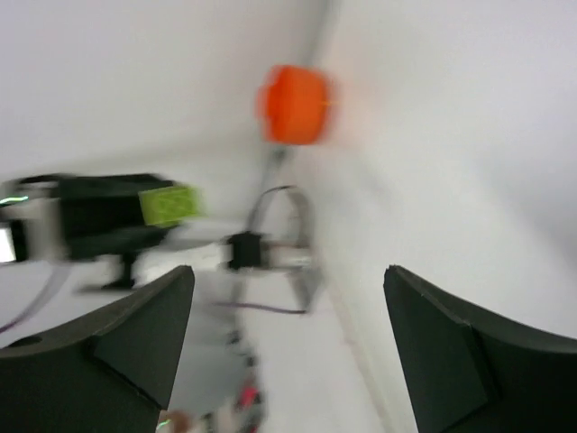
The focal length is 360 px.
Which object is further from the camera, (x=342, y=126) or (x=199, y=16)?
(x=199, y=16)

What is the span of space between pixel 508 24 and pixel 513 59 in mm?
37

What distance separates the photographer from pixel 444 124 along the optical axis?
0.41m

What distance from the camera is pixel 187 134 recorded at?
0.88 meters

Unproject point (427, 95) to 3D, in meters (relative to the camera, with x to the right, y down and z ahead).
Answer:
(0.165, -0.156, 0.438)

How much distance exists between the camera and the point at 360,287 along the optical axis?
0.57 meters

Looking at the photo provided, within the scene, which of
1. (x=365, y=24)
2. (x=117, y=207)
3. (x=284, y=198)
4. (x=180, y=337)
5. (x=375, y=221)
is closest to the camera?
(x=180, y=337)

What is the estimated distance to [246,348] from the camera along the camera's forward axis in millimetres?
1255

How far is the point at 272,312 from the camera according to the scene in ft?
3.22

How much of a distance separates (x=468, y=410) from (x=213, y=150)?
2.987 ft

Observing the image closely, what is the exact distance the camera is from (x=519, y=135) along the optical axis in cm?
32.1

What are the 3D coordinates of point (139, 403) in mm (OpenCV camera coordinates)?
(-43, 50, 96)

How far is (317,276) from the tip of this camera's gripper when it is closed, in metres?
0.56

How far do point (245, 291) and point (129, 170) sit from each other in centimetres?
58.3

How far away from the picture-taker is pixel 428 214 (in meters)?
0.43

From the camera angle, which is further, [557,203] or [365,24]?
[365,24]

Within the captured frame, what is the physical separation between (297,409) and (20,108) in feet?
2.89

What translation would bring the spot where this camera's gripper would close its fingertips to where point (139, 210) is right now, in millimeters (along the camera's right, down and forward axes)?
(-152, -32, 203)

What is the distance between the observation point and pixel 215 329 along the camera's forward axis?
4.501 feet

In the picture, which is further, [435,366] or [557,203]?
[557,203]

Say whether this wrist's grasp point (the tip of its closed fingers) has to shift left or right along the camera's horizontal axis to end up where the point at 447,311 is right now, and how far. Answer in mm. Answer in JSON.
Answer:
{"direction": "right", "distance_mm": 43}

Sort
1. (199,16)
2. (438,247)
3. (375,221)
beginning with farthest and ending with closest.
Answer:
1. (199,16)
2. (375,221)
3. (438,247)

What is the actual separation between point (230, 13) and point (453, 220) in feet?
2.05

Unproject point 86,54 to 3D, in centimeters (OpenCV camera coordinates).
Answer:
(-42.0, -33.4, 70.4)

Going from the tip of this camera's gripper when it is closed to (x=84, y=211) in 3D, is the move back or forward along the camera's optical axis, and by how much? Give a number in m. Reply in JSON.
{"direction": "forward", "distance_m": 0.198}

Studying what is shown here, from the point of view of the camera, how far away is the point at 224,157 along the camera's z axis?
94.9 cm

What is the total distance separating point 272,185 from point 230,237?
39.9 centimetres
